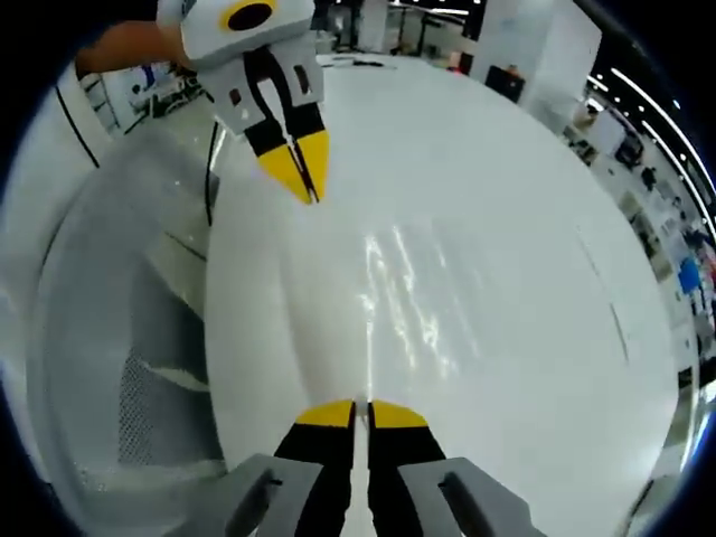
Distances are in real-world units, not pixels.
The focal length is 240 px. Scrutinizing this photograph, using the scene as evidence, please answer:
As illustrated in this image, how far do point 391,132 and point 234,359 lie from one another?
42.3 cm

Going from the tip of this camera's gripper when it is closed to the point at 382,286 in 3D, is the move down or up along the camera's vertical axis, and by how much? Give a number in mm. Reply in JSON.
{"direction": "up", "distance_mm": 53}

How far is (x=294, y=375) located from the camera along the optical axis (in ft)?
0.590

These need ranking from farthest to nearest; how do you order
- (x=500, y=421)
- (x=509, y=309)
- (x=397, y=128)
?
(x=397, y=128), (x=509, y=309), (x=500, y=421)

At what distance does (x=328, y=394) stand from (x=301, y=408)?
26 millimetres

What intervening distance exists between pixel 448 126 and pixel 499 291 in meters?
0.396

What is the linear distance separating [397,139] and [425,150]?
2.10 inches

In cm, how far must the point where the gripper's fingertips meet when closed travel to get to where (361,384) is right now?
5.9

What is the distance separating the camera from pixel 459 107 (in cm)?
49.4

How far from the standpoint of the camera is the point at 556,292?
0.234 metres

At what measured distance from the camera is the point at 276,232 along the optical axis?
0.243 m

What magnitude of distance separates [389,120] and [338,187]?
0.831ft

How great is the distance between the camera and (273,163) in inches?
5.12

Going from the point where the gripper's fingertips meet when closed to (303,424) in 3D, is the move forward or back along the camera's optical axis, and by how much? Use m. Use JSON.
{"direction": "back", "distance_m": 0.051}

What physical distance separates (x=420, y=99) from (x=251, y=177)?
0.524 metres

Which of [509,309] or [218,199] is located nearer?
[509,309]

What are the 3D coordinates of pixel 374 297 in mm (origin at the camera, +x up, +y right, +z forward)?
(-11, 14, 216)

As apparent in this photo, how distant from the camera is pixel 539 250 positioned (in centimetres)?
26.4

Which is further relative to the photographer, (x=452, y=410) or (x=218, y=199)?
(x=218, y=199)

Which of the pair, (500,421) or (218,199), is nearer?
(500,421)

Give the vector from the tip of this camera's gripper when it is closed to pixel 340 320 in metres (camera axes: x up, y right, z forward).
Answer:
(0.024, -0.028, 0.077)

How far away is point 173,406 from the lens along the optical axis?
0.447 ft

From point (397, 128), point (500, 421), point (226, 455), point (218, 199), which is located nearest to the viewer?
point (226, 455)

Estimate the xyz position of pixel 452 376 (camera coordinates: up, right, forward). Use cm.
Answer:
(-8.1, 8.2, 18.7)

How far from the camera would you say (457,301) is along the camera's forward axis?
0.219m

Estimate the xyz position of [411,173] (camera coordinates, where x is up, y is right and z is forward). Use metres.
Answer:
(0.158, 0.073, 0.304)

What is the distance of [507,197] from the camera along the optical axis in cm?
30.7
